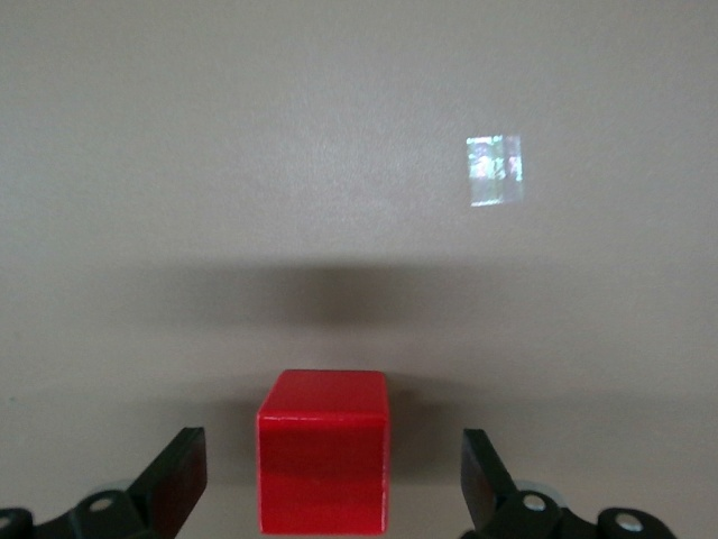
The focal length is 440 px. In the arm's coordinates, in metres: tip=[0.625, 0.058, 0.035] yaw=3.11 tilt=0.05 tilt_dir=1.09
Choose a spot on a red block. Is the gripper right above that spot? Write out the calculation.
Red block: pixel (322, 420)
Where the gripper would land: (335, 438)
Error right in the picture: about -0.003 m
Error up in the picture: about 0.010 m
Picture right, in the arm's axes = (cos(yaw), sin(yaw)) = (cos(3.11), sin(3.11)) = (-1.000, 0.032)
Picture up, in the arm's axes = (-sin(yaw), cos(yaw)) = (-0.032, -1.000)
Move = error right * picture right + error up * picture up = -0.003 * (-1.000, 0.032) + 0.010 * (-0.032, -1.000) = (0.003, -0.010) m
Goal = tip + move = (0.625, 0.058) + (0.003, -0.010) = (0.628, 0.048) m
Length of the move = sqrt(0.003^2 + (-0.010)^2) = 0.010 m
Lined up (within 0.02 m)? 0.010 < 0.02, so yes
